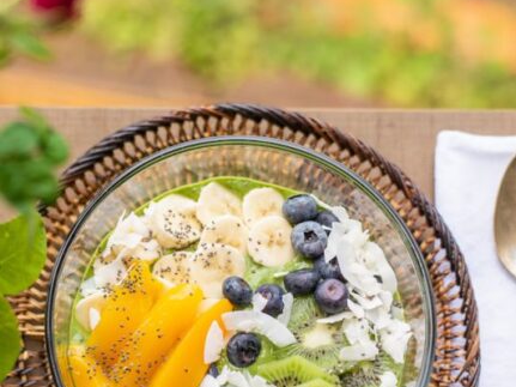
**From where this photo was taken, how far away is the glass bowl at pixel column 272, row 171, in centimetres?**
65.1cm

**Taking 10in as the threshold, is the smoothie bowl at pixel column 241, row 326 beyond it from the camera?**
yes

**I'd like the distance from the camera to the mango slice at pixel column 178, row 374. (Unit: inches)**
23.6in

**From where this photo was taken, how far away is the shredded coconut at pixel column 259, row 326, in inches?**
24.1in

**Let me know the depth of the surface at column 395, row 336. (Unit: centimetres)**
62.0cm

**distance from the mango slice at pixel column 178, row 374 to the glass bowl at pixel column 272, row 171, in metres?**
0.115m

